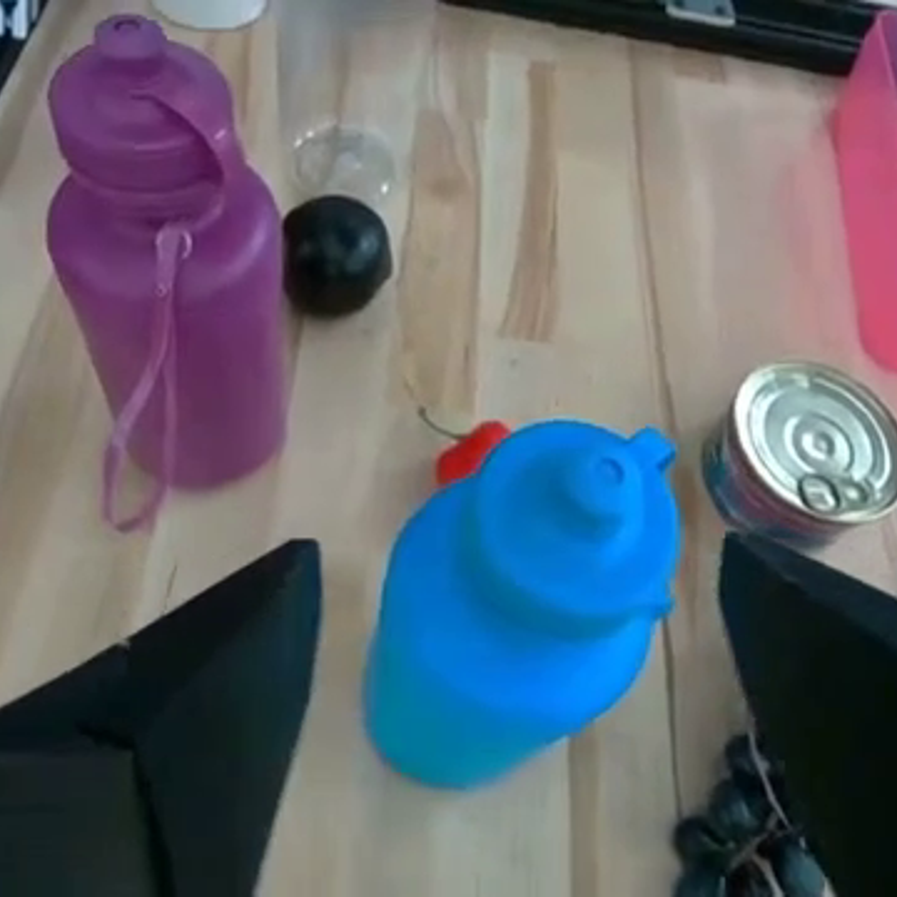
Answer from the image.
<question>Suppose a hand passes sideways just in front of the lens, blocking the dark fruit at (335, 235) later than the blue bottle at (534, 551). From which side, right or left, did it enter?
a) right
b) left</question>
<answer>a)</answer>
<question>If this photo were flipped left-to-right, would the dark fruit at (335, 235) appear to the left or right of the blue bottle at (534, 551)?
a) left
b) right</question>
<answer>b)</answer>
